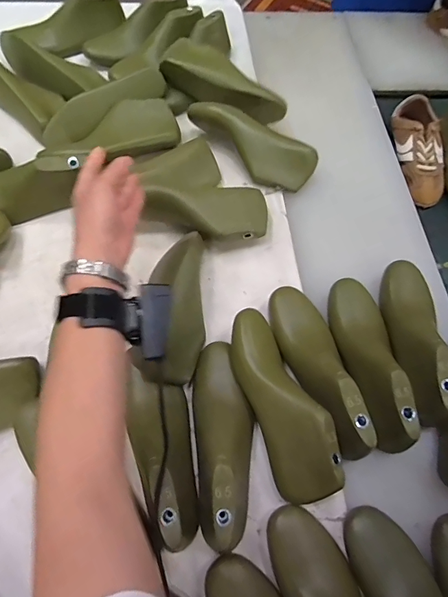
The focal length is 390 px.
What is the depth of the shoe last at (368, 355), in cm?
52.9
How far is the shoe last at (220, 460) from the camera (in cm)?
47.3
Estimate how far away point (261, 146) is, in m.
0.629
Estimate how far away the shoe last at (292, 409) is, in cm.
48.8
